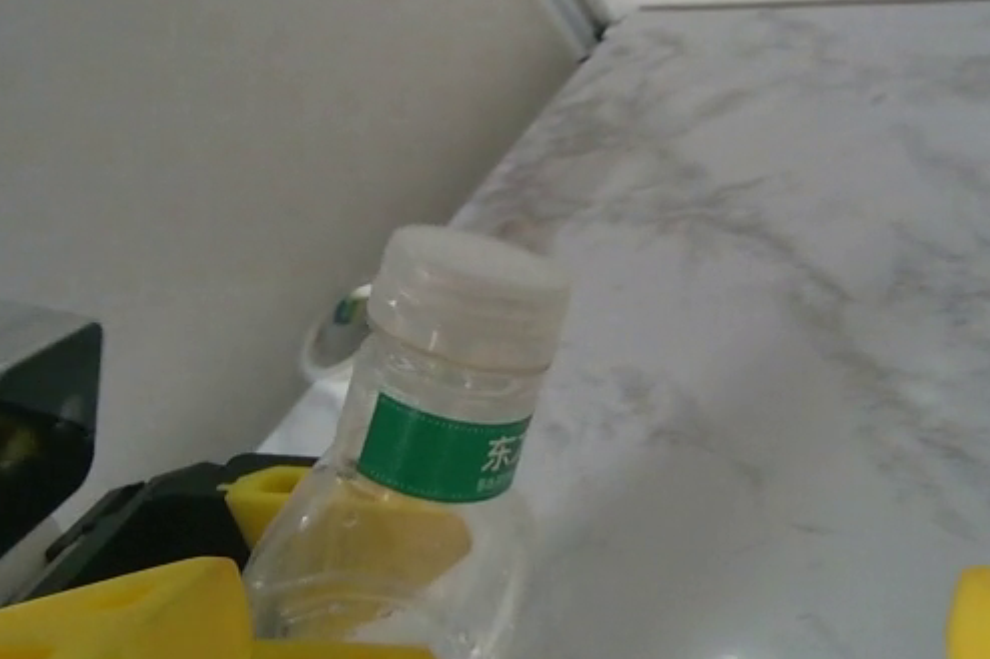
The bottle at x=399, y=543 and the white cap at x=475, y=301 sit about 0.06 metres from each other.
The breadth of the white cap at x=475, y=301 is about 0.04 metres.
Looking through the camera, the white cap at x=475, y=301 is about 0.15 metres away.
